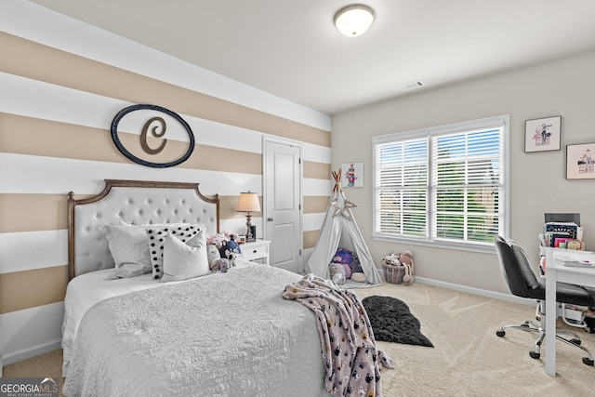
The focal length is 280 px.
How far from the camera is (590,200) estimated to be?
3.01 m

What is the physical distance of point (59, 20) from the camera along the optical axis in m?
2.42

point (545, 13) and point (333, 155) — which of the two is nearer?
point (545, 13)

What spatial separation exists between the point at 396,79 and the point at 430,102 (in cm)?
77

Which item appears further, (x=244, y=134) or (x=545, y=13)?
(x=244, y=134)

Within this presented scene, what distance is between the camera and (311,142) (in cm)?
497

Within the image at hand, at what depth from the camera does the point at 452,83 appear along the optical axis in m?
3.85

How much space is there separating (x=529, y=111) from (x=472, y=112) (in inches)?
23.5

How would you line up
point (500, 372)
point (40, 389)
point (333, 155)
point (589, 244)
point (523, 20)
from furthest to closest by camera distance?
1. point (333, 155)
2. point (589, 244)
3. point (523, 20)
4. point (500, 372)
5. point (40, 389)

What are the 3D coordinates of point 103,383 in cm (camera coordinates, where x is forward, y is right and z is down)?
(124, -85, 81)

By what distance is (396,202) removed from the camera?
4551 millimetres

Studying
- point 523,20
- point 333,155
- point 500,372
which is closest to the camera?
point 500,372

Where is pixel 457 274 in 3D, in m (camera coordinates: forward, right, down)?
(3.91, 2.22, 1.06)

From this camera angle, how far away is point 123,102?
9.16 ft

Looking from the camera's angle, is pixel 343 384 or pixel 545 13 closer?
pixel 343 384

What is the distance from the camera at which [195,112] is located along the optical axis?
3.38 metres

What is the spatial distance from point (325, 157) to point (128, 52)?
11.1 feet

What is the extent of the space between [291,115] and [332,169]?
1349mm

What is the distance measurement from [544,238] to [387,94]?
8.84ft

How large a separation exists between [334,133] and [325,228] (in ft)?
6.16

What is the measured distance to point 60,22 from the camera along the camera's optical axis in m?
2.43

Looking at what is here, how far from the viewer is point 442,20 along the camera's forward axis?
250cm

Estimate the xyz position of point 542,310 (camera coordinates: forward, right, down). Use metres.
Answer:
(2.55, 2.22, 1.02)
